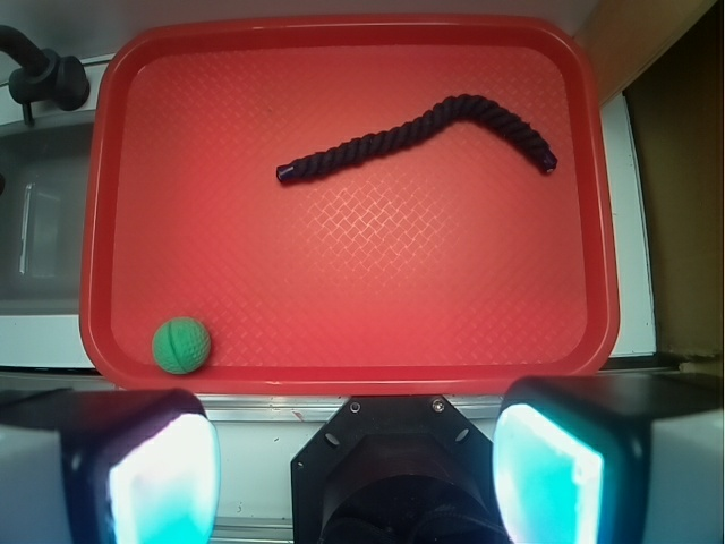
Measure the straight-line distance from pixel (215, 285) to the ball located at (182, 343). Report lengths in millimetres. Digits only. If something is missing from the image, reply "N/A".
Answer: 50
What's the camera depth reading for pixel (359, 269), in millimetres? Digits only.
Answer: 286
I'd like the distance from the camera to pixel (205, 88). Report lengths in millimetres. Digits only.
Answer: 302
